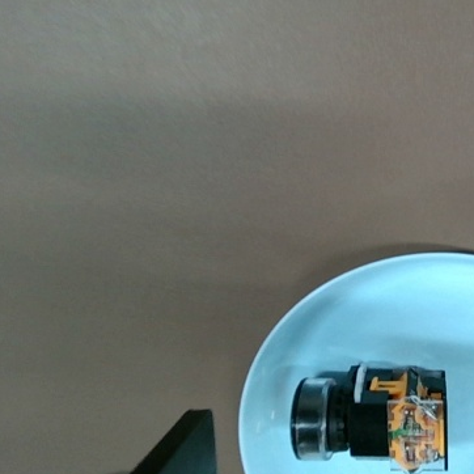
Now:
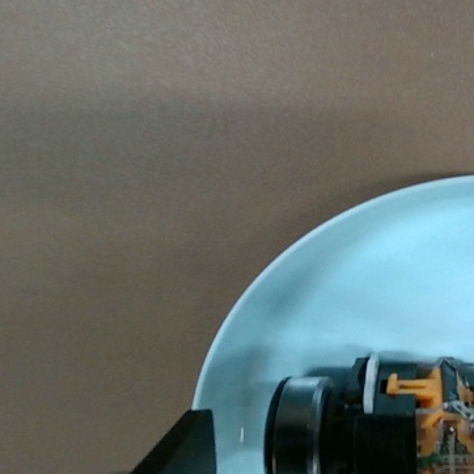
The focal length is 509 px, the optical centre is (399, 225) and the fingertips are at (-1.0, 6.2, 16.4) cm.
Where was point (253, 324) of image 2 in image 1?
[282, 342]
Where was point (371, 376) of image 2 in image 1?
[360, 378]
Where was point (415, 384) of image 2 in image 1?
[389, 384]
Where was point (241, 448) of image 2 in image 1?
[272, 425]
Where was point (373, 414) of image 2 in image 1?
[360, 403]
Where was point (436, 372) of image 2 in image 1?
[404, 376]
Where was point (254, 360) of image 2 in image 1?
[283, 366]
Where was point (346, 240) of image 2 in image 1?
[345, 289]
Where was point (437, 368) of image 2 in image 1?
[406, 373]
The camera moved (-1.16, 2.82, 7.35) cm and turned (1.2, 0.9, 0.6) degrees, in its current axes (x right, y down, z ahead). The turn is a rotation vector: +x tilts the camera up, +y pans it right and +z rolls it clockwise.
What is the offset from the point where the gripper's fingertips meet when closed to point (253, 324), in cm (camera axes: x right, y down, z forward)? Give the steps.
Match in image 1: (282, 342)
Lens distortion: small
Without the rotation = (282, 342) rotated by (-1.2, -0.9, -0.6) degrees = (274, 355)
Shift in y = 355 - 324 = 31 px
Pixels from centre = 355 - 225 = 130 px
Depth = (focal length * move down - pixels from centre * move ahead) / shift = (509 * 2.82 - 130 * 7.35) / 31 = (1435.38 - 955.5) / 31 = 479.88 / 31 = 15.5 cm
Right of the camera = (x - centre x) * depth / focal length = (253 - 399) * 15.5 / 509 = -4.4 cm
Down from the camera = (y - centre y) * depth / focal length = (324 - 225) * 15.5 / 509 = 3.0 cm
Offset = (right, down, depth) - fingertips = (-4.4, 3.0, 15.5) - (-1.0, 6.2, 16.4) = (-3.4, -3.2, -0.9) cm
Between the fingers? no
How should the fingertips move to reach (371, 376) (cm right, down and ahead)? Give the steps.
Match in image 1: (360, 378)
Lens distortion: small
Without the rotation = (360, 378) rotated by (-1.2, -0.9, -0.6) degrees = (353, 390)
Shift in x = 353 - 371 = -18 px
Pixels from centre = 353 - 399 = -46 px
Depth = (focal length * move right - pixels from centre * move ahead) / shift = (509 * (-1.16) - (-46) * 7.35) / (-18) = (-590.44 - (-338.1)) / (-18) = -252.34 / (-18) = 14.0 cm
Right of the camera = (x - centre x) * depth / focal length = (371 - 399) * 14.0 / 509 = -0.8 cm
Down from the camera = (y - centre y) * depth / focal length = (376 - 225) * 14.0 / 509 = 4.2 cm
Offset = (right, down, depth) - fingertips = (-0.8, 4.2, 14.0) - (-1.0, 6.2, 16.4) = (0.2, -2.0, -2.4) cm
Between the fingers? no
